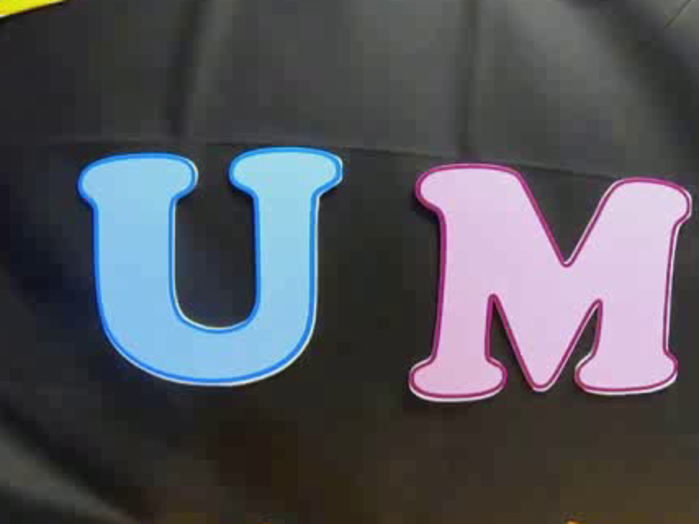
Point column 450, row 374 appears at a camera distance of 586 mm.
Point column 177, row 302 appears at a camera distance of 605 mm.
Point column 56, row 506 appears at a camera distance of 625 mm.
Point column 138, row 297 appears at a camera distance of 607 mm.
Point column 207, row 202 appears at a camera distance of 603 mm.
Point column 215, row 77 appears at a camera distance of 597 mm.
